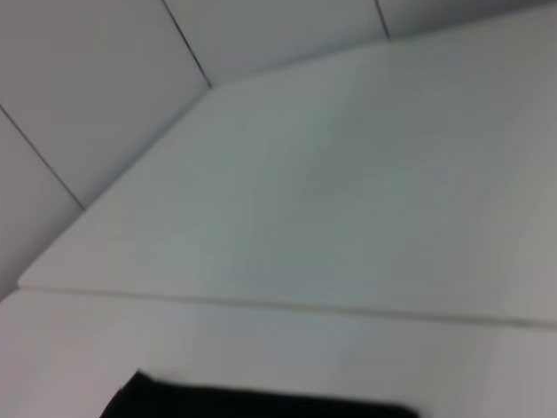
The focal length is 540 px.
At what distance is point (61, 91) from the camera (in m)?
0.911

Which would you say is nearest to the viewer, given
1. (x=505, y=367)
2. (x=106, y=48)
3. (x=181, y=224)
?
(x=505, y=367)

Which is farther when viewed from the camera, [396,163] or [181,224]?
[181,224]

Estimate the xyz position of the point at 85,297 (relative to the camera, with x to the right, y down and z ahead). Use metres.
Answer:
(-0.241, 0.111, 0.678)

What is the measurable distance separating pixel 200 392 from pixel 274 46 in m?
0.757

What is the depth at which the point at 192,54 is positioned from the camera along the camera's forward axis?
112.6cm

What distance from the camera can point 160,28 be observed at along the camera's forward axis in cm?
106.4

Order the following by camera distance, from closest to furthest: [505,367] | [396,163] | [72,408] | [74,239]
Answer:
[505,367]
[72,408]
[396,163]
[74,239]

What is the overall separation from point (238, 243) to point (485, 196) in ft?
0.887

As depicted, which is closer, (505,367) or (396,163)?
(505,367)

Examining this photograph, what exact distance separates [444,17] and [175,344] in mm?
676

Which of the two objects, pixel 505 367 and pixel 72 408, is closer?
pixel 505 367

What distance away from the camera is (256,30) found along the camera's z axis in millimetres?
1032

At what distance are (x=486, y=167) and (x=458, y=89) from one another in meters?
0.193

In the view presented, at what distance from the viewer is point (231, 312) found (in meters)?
0.518

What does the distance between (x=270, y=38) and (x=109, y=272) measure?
0.563m

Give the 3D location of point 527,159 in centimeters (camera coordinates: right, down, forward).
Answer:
(23.4, -4.7, 50.8)

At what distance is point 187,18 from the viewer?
3.516 ft

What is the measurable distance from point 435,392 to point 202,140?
26.57 inches

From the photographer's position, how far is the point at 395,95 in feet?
2.448

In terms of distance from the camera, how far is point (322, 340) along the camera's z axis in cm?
43.7

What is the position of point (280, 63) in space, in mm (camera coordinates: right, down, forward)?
(4, -288, 1066)

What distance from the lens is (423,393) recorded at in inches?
14.11
